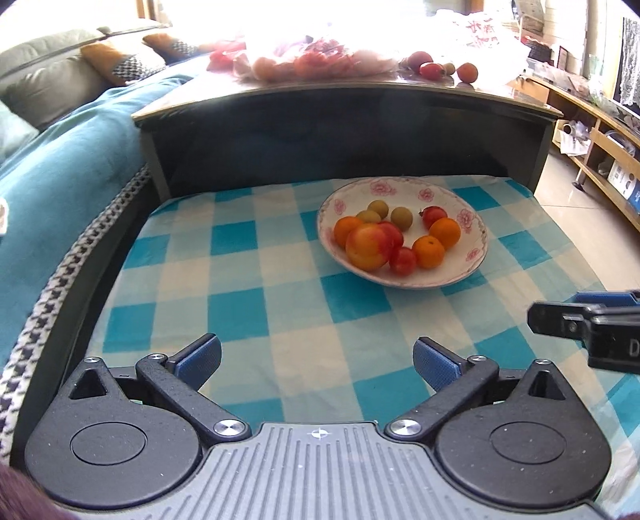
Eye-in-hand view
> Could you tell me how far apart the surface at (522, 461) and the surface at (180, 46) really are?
Roughly 1.899 meters in a straight line.
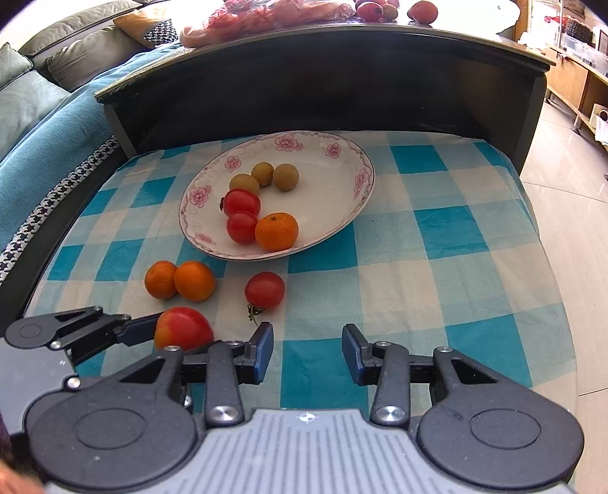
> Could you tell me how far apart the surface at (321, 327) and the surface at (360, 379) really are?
Roughly 0.096 meters in a straight line.
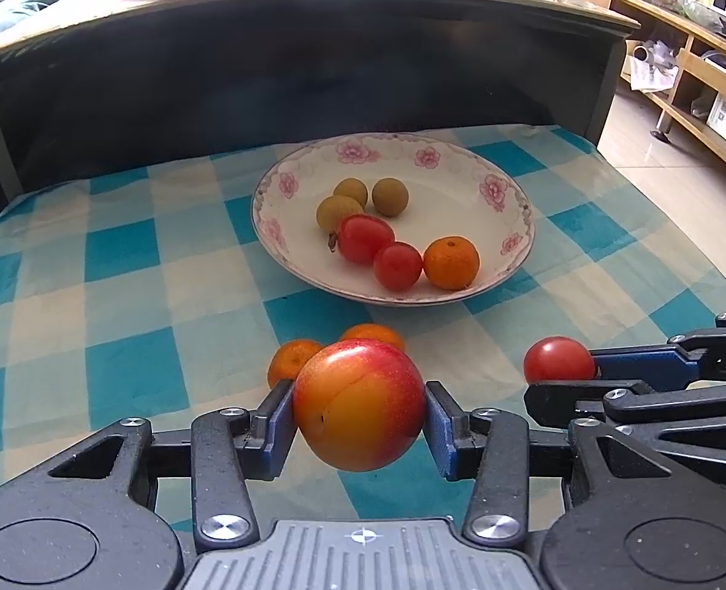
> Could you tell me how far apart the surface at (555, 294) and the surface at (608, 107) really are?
Roughly 0.316 meters in a straight line.
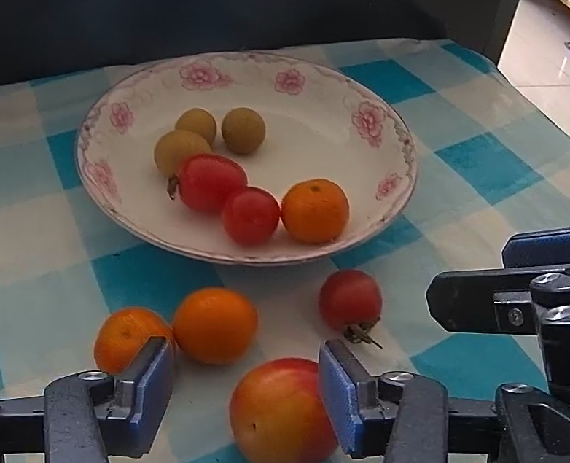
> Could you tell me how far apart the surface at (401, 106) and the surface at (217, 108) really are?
Roughly 0.135 meters in a straight line.
